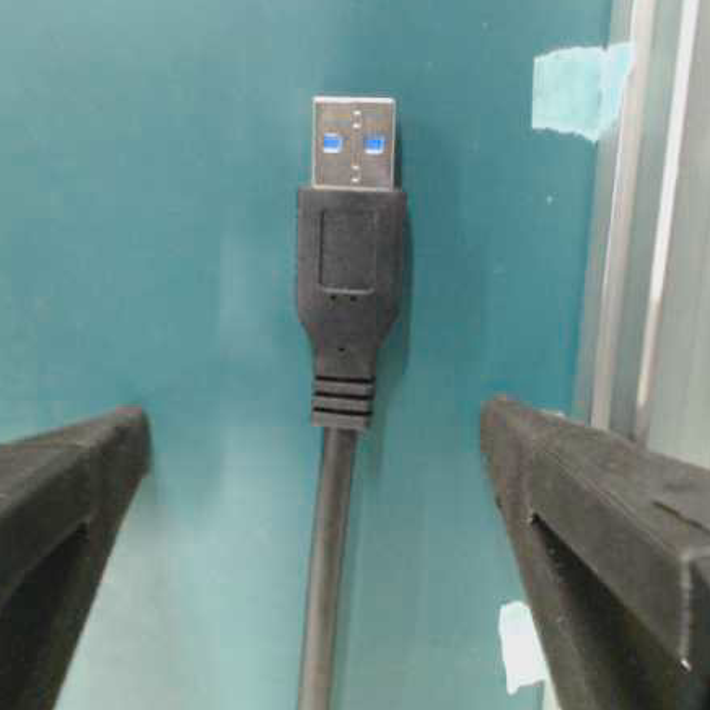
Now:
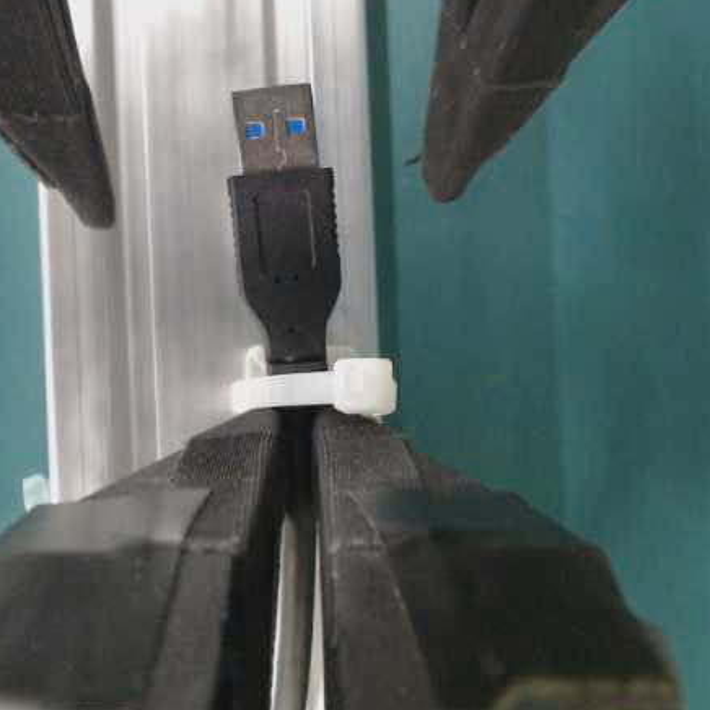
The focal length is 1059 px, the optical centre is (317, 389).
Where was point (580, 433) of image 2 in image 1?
out of view
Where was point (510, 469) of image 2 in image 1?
out of view
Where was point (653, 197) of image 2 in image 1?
out of view
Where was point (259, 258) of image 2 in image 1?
moved
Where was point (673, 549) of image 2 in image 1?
out of view
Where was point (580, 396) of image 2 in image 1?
out of view
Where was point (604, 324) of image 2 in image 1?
out of view
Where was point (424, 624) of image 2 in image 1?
on the gripper
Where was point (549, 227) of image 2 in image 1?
out of view
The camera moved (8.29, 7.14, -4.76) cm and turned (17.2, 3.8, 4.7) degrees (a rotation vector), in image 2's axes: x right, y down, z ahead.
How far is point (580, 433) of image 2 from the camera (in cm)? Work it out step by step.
Same point in image 1: out of view, so can't triangulate
Depth: about 22.7 cm
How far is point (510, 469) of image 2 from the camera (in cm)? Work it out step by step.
Same point in image 1: out of view, so can't triangulate
Depth: about 22.5 cm
